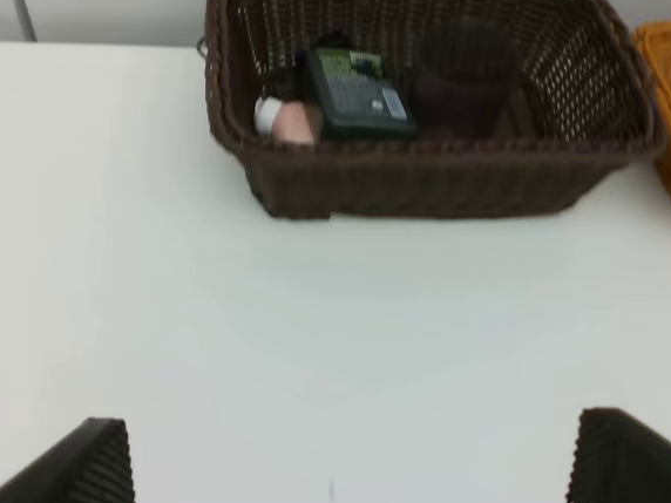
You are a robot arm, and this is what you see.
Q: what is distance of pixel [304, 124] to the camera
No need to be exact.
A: Roughly 48 centimetres from the viewpoint.
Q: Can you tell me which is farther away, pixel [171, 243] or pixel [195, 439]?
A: That would be pixel [171, 243].
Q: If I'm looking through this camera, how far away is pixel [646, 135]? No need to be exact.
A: Around 43 centimetres.
